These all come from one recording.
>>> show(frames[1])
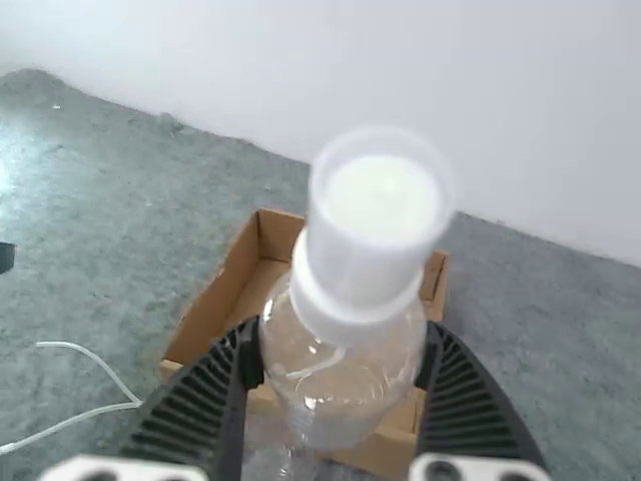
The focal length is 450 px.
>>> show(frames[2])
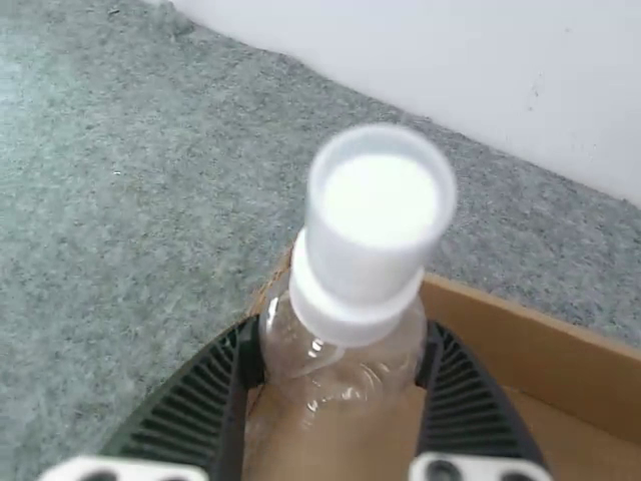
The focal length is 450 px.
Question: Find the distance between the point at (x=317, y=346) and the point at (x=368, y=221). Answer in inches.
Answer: 1.9

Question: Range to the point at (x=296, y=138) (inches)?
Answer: 11.2

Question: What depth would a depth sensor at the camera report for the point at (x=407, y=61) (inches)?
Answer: 10.7

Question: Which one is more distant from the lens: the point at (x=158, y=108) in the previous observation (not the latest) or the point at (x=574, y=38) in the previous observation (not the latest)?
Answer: point at (x=158, y=108) in the previous observation (not the latest)

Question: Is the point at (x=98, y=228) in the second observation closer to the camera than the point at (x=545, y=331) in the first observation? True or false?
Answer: true

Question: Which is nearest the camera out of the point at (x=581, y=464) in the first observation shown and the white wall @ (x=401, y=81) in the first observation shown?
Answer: point at (x=581, y=464) in the first observation shown

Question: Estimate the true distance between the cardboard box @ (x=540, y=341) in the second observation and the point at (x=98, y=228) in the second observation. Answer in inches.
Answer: 8.4

